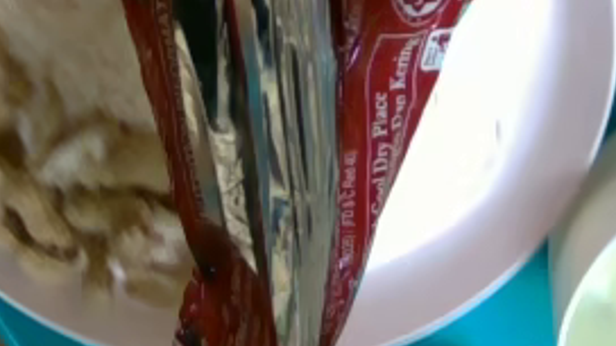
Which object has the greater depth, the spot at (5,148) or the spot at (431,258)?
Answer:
My answer is the spot at (431,258).
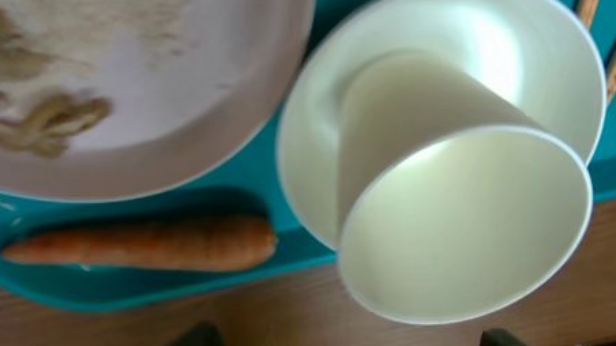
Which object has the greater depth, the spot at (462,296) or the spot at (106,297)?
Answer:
My answer is the spot at (106,297).
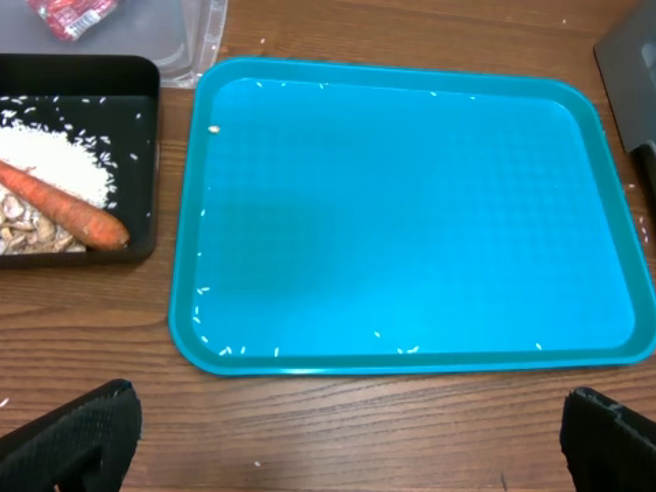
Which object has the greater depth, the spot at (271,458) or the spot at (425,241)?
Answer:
My answer is the spot at (425,241).
